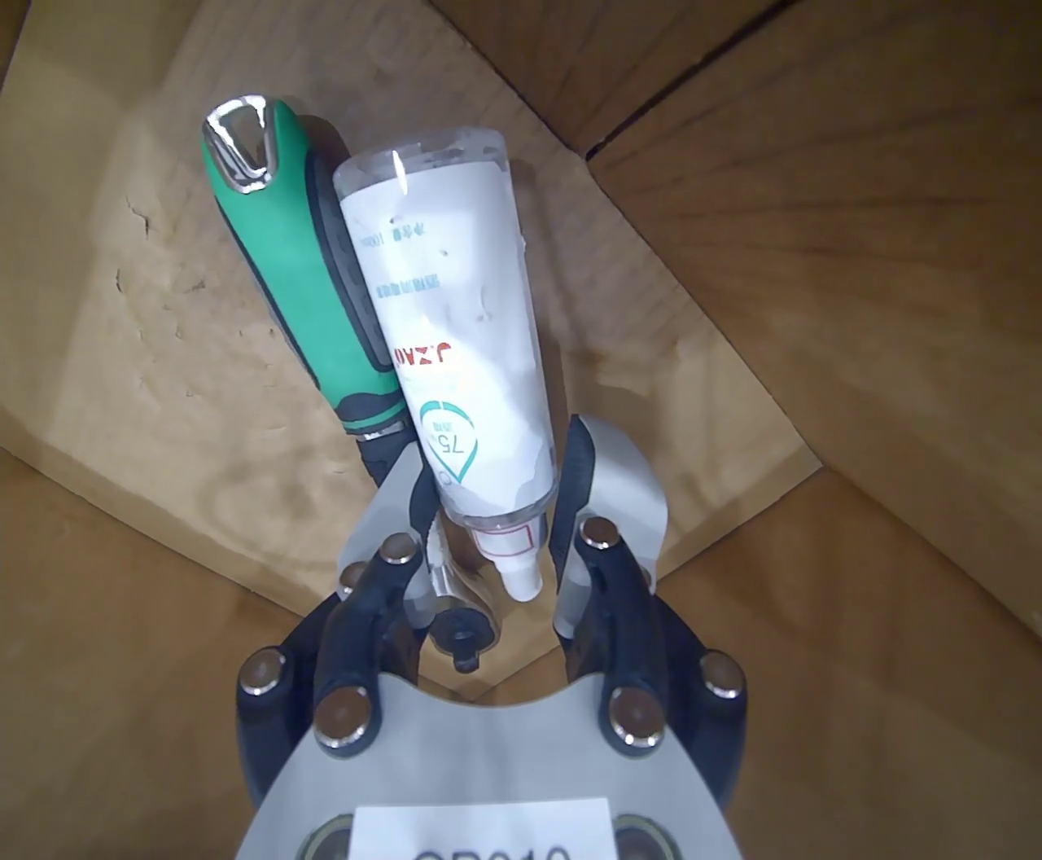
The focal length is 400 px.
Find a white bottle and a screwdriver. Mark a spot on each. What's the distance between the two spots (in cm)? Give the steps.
White bottle: at (428, 207), depth ≈ 7.8 cm
Screwdriver: at (273, 186), depth ≈ 8.8 cm
Offset across the image ≈ 4.0 cm
Depth offset = 8.8 - 7.8 = 1.0 cm
Straight-line distance = √(offset across the image² + depth offset²) = √(4.0² + 1.0²) = 4.1 cm
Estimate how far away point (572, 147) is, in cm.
9.9
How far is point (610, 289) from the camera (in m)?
0.121
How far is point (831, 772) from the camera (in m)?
0.098
